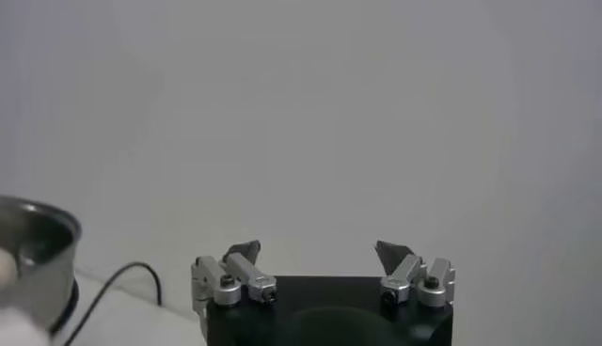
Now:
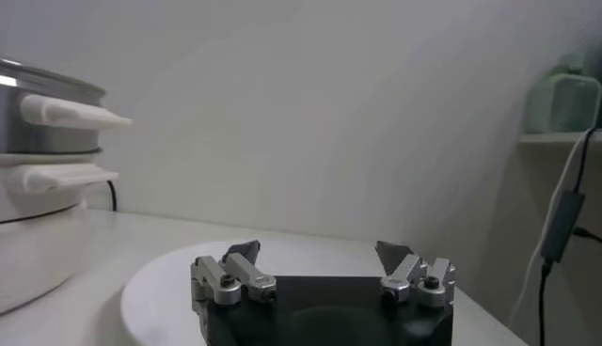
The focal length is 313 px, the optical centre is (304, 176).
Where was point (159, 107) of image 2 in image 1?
[208, 193]
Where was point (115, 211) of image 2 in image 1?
[159, 305]
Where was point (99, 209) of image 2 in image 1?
[142, 298]
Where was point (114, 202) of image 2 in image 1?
[158, 295]
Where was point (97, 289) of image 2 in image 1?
out of view
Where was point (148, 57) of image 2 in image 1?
[199, 133]
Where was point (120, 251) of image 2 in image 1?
out of view
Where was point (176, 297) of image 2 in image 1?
out of view
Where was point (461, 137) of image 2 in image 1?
out of view
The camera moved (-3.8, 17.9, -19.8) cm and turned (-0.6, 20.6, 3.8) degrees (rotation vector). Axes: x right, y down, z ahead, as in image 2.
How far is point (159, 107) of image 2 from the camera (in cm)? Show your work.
Same point in image 1: (208, 193)
Lens distortion: small
With the camera's turn undone = (208, 193) rotated by (0.6, -20.6, -3.8) degrees = (64, 205)
Shift in y = 205 - 107 = 98 px
Pixels from centre = 205 - 176 = 29 px
Depth = (focal length × move down - pixels from centre × move ahead) / shift = (313 × 17.9 - 29 × (-19.8)) / 98 = (5602.7 - (-574.2)) / 98 = 6176.9 / 98 = 63.0 cm
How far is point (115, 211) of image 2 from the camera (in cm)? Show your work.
Same point in image 1: (159, 305)
Lens distortion: small
With the camera's turn undone = (159, 305) rotated by (0.6, -20.6, -3.8) degrees = (1, 353)
Shift in y = 353 - 211 = 142 px
Pixels from centre = 353 - 176 = 177 px
Depth = (focal length × move down - pixels from centre × move ahead) / shift = (313 × 17.9 - 177 × (-19.8)) / 142 = (5602.7 - (-3504.6)) / 142 = 9107.3 / 142 = 64.1 cm
